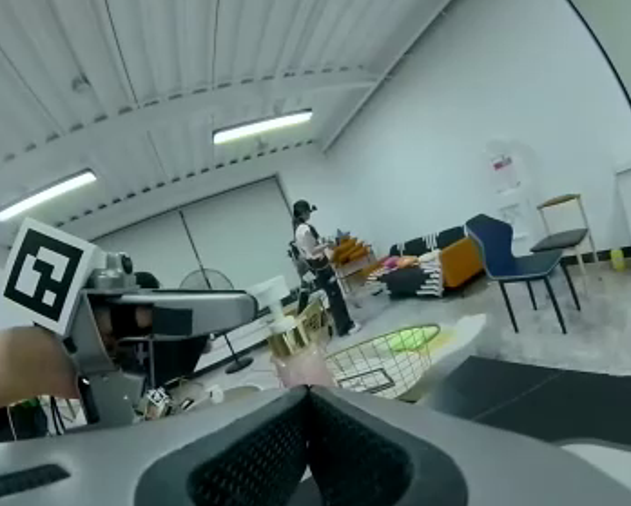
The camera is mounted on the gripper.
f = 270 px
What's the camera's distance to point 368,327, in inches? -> Estimated at 114.8 in.
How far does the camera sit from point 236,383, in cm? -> Roughly 300.9 cm from the viewpoint.
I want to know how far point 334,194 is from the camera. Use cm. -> Somewhere near 481.6 cm.
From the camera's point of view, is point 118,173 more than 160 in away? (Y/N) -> N.
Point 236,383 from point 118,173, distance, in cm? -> About 301.3 cm apart.
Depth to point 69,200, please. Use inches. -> Point 69,200 sits about 112.9 in away.
